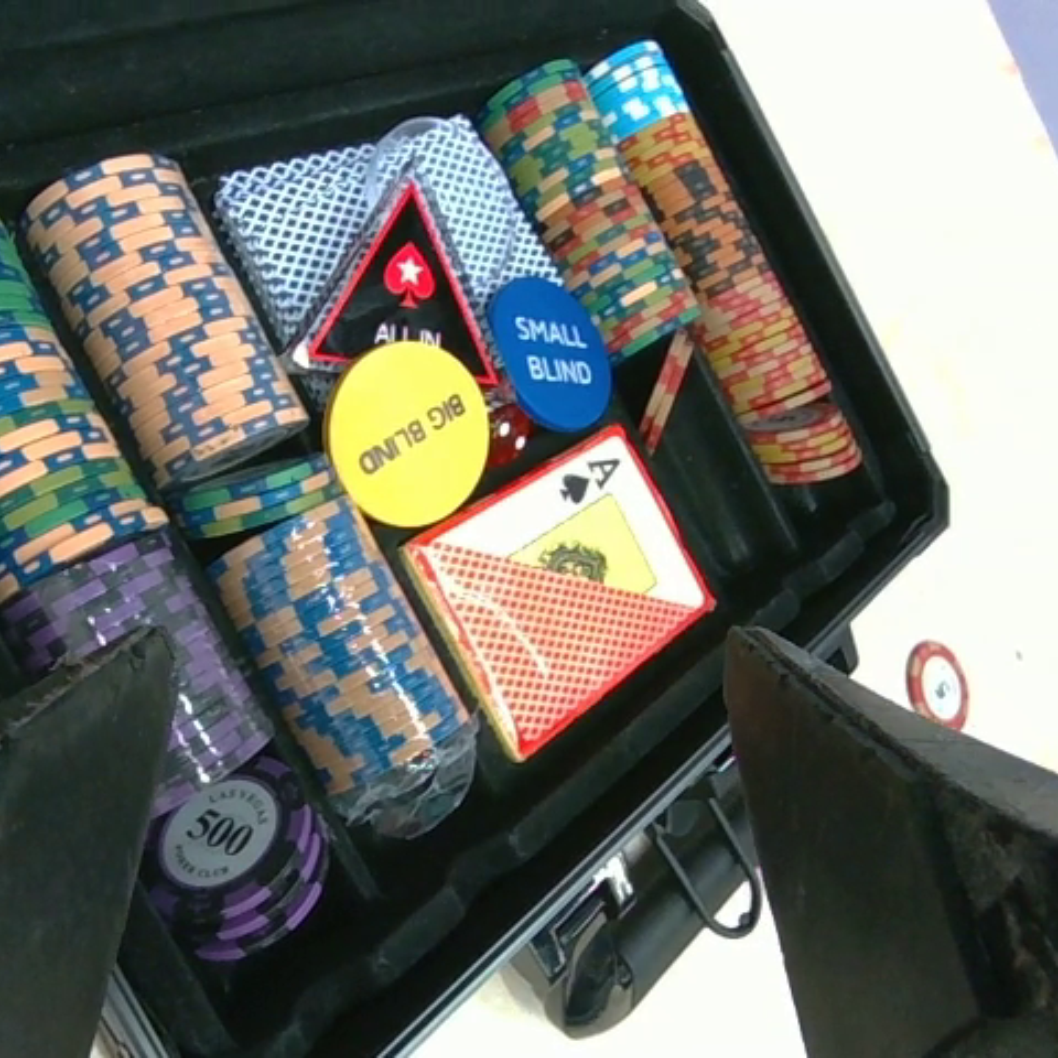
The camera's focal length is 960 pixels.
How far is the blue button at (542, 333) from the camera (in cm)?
28.3
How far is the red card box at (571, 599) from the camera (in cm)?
27.8
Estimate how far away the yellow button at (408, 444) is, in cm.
24.9
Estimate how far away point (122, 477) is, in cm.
19.7
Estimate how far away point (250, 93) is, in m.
0.233
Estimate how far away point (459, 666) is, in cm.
25.0
